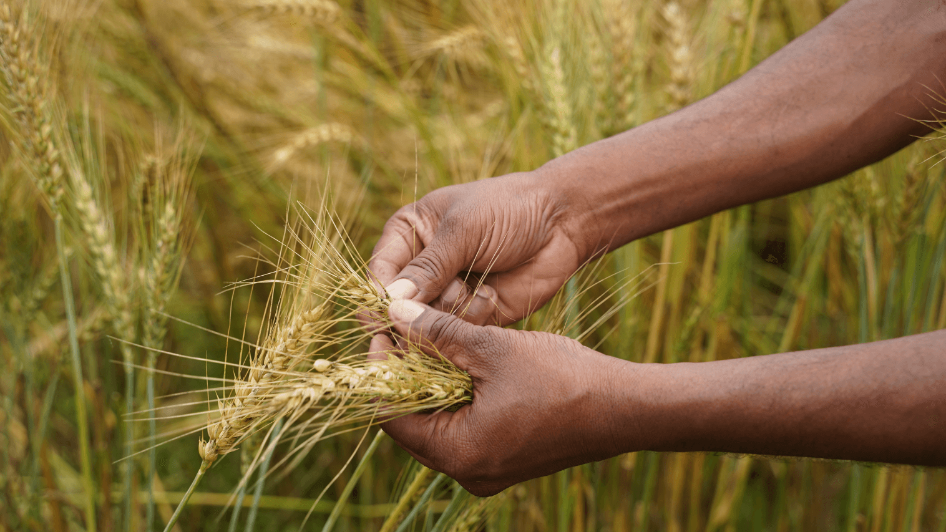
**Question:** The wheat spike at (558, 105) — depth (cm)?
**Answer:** Estimated at 51.4 cm.

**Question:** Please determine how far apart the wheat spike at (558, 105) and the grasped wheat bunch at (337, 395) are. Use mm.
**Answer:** Estimated: 315 mm.

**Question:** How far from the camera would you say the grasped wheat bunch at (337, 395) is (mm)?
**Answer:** About 319 mm.

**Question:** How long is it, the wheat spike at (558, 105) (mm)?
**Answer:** 89 mm, roughly.

